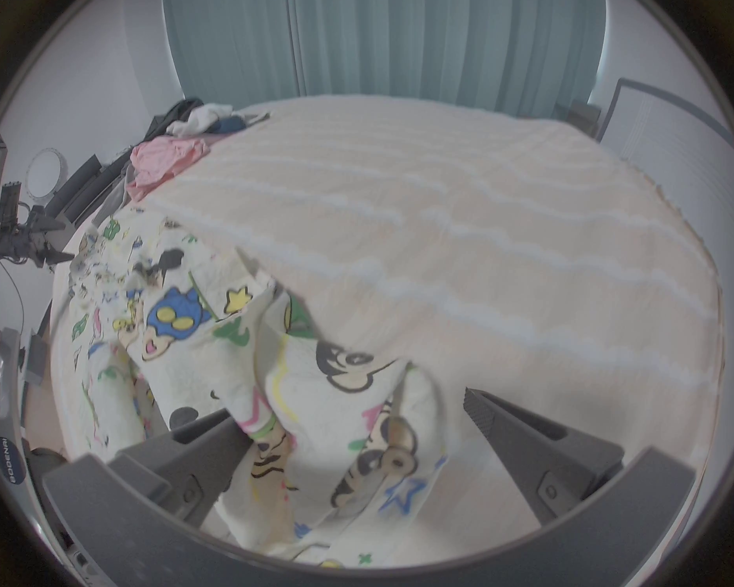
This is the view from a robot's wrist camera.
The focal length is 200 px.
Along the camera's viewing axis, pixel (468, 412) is 8 centimetres out.
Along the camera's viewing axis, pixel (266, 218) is 19 centimetres out.
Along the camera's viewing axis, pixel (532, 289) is 12 centimetres out.
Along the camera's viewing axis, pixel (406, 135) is 32 centimetres out.
